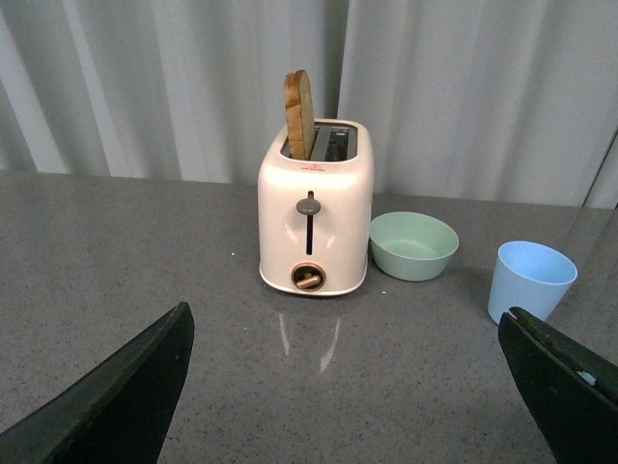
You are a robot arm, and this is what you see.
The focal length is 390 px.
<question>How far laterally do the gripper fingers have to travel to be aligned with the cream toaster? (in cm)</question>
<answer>Left by 0.3 cm.</answer>
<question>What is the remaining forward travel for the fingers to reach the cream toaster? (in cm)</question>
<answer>26.5 cm.</answer>
